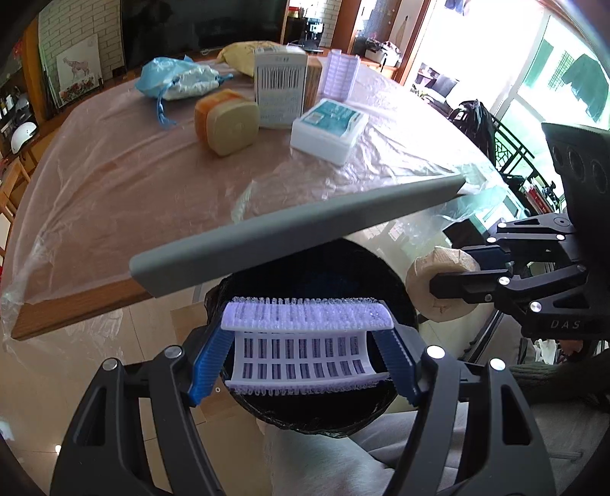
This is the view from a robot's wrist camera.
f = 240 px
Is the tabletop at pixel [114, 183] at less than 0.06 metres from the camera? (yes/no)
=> No
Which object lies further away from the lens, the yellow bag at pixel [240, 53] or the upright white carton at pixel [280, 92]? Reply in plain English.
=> In this photo, of the yellow bag at pixel [240, 53] and the upright white carton at pixel [280, 92], the more distant one is the yellow bag.
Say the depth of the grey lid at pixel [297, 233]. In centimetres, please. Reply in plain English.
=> In camera coordinates, the grey lid at pixel [297, 233] has a depth of 14 centimetres.
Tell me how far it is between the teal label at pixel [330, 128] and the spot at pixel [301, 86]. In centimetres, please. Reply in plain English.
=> The distance of the teal label at pixel [330, 128] from the spot at pixel [301, 86] is about 5 centimetres.
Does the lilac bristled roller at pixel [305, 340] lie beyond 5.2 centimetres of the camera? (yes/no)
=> Yes
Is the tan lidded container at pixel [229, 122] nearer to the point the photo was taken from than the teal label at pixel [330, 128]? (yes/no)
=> Yes
